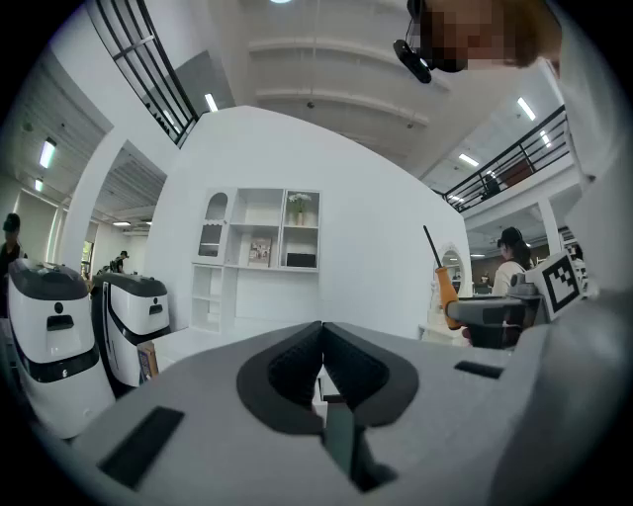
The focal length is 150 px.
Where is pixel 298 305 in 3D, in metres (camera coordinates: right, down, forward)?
(-0.163, 0.465, 1.186)

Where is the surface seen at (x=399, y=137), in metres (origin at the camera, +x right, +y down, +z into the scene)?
(2.629, -3.638, 3.814)

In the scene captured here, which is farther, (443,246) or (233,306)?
(443,246)

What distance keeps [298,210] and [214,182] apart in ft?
3.440

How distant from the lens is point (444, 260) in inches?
54.19

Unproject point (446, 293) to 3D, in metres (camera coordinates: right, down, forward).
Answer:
(0.185, 0.062, 0.171)

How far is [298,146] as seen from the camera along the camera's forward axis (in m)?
1.496

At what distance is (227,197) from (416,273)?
1.867 meters

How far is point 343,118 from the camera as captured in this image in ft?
11.795

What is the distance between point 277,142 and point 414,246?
75.34 inches

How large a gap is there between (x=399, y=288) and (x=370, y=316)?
15.38 inches

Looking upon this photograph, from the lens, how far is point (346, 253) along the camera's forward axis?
4.286 feet

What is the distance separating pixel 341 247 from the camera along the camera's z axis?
1.311m

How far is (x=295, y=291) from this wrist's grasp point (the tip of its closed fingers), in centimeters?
115.4

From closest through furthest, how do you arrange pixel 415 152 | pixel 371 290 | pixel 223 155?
1. pixel 371 290
2. pixel 223 155
3. pixel 415 152

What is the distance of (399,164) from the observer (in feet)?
14.773

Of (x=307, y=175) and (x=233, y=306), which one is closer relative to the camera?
(x=233, y=306)

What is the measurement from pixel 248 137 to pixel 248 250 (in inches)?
55.99

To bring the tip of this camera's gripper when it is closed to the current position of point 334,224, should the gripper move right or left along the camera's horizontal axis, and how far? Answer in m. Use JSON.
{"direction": "right", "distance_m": 0.147}

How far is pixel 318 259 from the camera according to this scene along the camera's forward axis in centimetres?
103.1

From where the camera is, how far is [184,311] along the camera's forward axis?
1050 mm

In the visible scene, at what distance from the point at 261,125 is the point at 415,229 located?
2.284 metres

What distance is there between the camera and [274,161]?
1.426 metres

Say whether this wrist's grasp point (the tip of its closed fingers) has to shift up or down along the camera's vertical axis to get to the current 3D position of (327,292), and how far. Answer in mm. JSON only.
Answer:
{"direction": "down", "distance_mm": 302}

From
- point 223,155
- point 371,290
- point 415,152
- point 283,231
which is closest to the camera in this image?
point 283,231

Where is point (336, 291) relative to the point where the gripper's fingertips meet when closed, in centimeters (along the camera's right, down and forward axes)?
(15.2, 29.7, 112.3)

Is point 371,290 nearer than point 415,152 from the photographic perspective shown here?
Yes
